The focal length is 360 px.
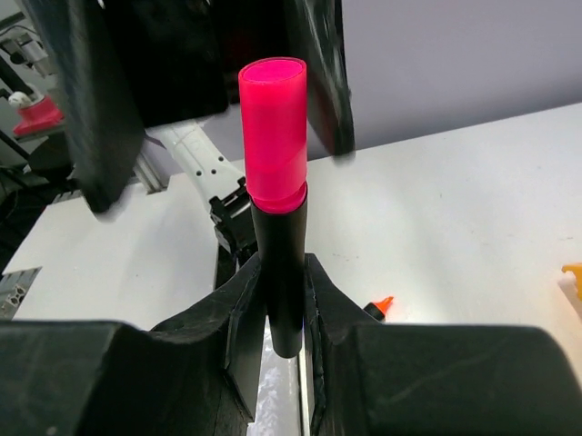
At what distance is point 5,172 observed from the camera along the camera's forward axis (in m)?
2.336

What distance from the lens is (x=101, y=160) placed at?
0.300 feet

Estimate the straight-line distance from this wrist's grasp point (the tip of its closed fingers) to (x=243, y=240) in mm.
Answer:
327

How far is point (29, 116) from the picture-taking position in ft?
3.867

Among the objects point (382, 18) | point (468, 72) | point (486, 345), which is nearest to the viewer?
point (486, 345)

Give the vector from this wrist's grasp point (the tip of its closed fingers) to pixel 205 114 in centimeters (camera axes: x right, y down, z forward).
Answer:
(-3.6, -6.5, 1.3)

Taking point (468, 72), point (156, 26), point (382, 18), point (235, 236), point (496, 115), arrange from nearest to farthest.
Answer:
1. point (156, 26)
2. point (235, 236)
3. point (382, 18)
4. point (468, 72)
5. point (496, 115)

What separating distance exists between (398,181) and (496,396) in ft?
2.095

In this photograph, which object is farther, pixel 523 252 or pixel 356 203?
pixel 356 203

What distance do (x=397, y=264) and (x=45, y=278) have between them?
64.7cm

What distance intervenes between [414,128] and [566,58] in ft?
0.996

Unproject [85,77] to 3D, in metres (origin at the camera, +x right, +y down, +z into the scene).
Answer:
(-0.058, -0.038, 0.096)

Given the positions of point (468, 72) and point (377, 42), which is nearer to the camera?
point (377, 42)

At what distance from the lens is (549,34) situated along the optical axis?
64.5cm

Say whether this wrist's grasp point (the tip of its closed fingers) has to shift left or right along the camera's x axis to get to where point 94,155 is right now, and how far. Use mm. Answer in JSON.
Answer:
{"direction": "left", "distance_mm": 46}

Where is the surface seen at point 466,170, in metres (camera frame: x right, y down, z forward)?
(0.294, -0.079, 0.625)

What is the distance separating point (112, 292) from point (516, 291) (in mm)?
619

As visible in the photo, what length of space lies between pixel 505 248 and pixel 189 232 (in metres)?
0.524

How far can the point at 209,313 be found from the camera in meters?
0.083

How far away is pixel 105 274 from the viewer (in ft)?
2.109

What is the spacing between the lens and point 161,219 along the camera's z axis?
0.718 meters

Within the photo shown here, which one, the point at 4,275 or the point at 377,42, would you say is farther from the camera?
the point at 4,275

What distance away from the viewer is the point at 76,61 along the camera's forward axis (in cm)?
9.7

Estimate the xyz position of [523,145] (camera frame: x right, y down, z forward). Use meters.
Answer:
(0.403, -0.125, 0.635)

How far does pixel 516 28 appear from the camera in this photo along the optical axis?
2.083 feet

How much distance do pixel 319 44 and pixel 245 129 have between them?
0.036m

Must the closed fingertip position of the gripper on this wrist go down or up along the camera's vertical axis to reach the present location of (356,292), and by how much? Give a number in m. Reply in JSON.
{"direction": "down", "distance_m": 0.089}
